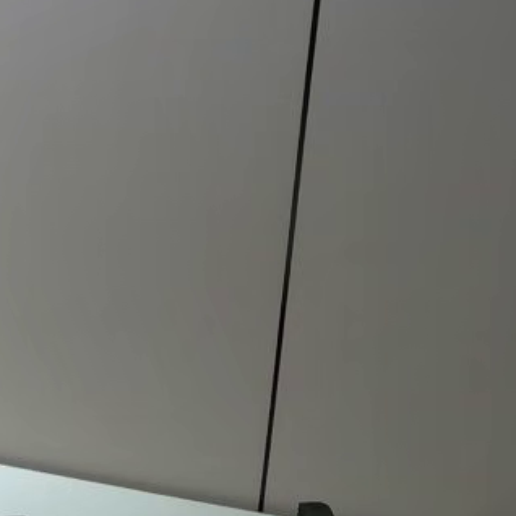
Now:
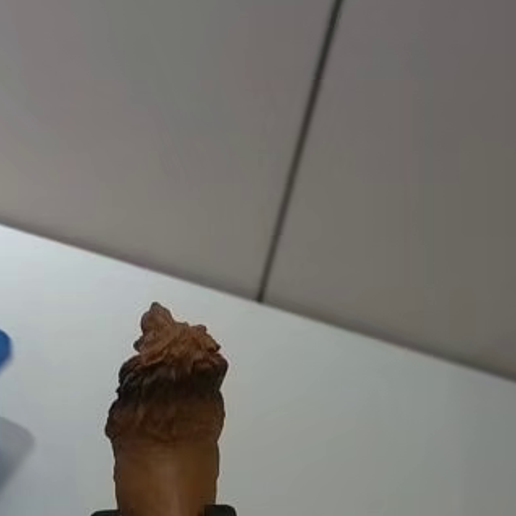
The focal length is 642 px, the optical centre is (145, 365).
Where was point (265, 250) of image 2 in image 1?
[264, 467]
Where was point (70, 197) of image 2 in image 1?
[85, 438]
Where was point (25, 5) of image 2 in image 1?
[37, 294]
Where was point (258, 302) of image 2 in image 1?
[260, 512]
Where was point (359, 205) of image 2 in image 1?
[338, 423]
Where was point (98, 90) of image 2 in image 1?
[103, 352]
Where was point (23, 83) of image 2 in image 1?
[38, 352]
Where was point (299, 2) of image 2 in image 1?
[261, 277]
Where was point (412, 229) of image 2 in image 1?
[388, 438]
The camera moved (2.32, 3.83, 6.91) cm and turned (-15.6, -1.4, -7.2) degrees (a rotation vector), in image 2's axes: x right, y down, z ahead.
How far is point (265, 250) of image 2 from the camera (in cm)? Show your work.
Same point in image 1: (264, 467)
Lens distortion: small
Corrected for the turn = (264, 467) rotated by (15.6, 1.4, 7.2) degrees = (277, 307)
Parallax in y = 307 - 250 = 57 px
Pixels from centre = 307 - 365 = -58 px
Depth = (focal length * move down - pixels from centre * move ahead) / parallax = (642 * 3.83 - (-58) * 6.91) / 57 = (2458.86 - (-400.78)) / 57 = 2859.64 / 57 = 50.2 cm
